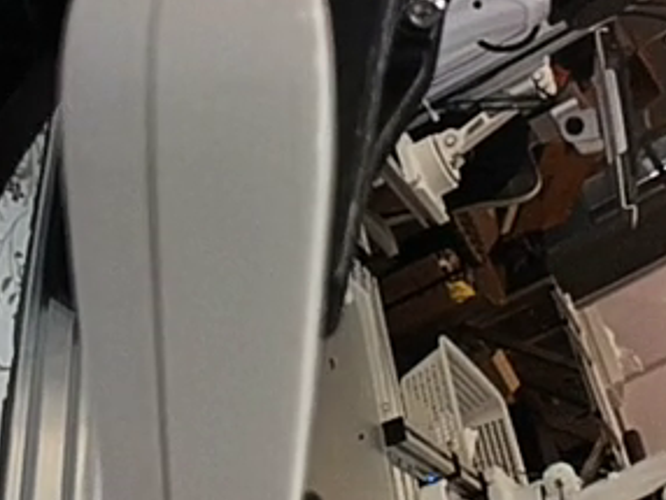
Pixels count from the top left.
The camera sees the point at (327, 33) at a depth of 4.4 centimeters.
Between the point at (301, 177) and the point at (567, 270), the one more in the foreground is the point at (301, 177).
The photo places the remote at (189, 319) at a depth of 5.0 centimeters.
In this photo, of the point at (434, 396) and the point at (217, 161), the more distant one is the point at (434, 396).
